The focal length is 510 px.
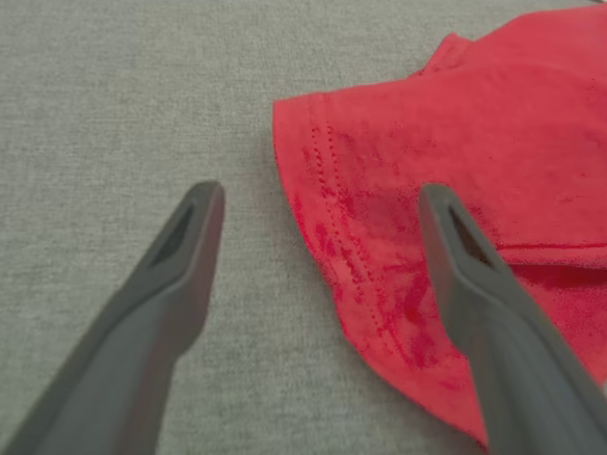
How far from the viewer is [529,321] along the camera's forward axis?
74 millimetres

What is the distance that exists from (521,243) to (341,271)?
5.3 centimetres

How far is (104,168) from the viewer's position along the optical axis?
17.2 centimetres

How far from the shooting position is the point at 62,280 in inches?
5.87

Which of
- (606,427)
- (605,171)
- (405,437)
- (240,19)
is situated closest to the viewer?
(606,427)

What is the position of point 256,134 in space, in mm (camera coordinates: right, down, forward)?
(-18, -35, 187)

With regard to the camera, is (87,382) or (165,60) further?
(165,60)

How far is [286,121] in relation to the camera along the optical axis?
161 mm

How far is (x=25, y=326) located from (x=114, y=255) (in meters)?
0.029

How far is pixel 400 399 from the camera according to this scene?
14.1 centimetres

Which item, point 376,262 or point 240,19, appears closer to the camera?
point 376,262

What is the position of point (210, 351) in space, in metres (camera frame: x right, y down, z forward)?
(-0.025, 0.033, 0.142)

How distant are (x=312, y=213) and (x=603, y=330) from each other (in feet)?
0.309

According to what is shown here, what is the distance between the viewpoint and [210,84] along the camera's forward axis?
0.202m

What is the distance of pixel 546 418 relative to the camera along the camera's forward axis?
6.4 centimetres

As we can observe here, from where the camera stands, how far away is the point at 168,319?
80mm

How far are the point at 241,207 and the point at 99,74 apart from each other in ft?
0.287

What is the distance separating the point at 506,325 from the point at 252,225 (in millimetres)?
103

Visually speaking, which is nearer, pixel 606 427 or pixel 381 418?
pixel 606 427

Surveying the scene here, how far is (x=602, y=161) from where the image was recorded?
6.15 inches

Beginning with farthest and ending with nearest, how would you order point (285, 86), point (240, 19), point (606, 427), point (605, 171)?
point (240, 19), point (285, 86), point (605, 171), point (606, 427)

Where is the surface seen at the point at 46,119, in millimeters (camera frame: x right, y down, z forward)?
(-92, -39, 183)

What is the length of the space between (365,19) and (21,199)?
0.176m
